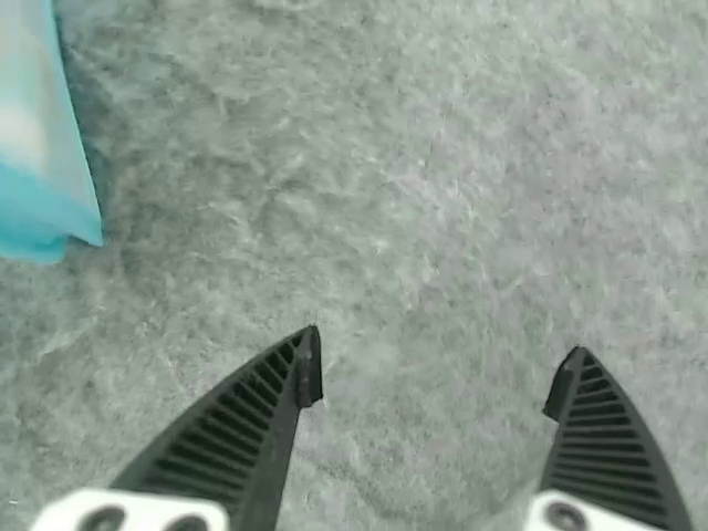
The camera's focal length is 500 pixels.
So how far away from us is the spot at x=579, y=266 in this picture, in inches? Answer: About 8.8 in.
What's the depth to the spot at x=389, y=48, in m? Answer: About 0.220 m.
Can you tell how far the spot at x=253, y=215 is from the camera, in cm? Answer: About 20.3 cm.
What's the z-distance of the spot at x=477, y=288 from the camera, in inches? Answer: About 8.4 in.
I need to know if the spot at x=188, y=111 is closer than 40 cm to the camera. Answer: Yep.
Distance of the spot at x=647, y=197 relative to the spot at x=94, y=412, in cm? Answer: About 25.2 cm.
